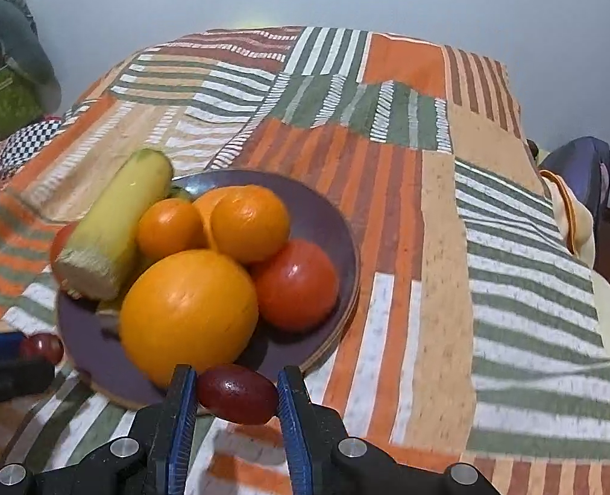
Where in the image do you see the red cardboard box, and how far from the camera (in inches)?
I can't see the red cardboard box here.
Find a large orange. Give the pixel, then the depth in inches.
(190,317), 5.6 in
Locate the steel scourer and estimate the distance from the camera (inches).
I don't see a steel scourer.
